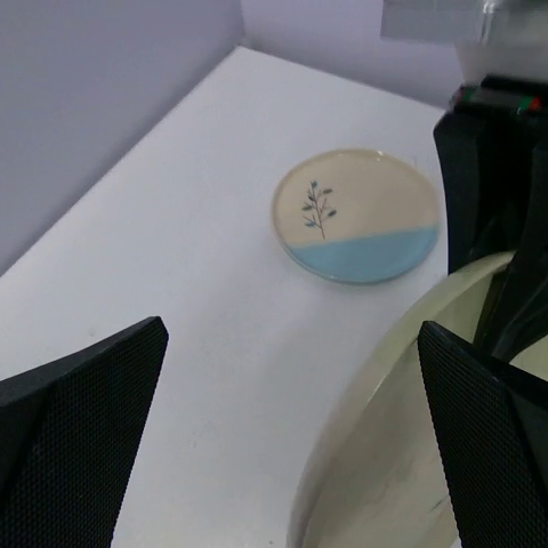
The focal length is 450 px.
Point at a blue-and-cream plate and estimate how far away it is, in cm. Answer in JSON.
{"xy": [355, 211], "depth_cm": 55.5}
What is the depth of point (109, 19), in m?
0.518
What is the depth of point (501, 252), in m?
0.177
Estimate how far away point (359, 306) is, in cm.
49.2
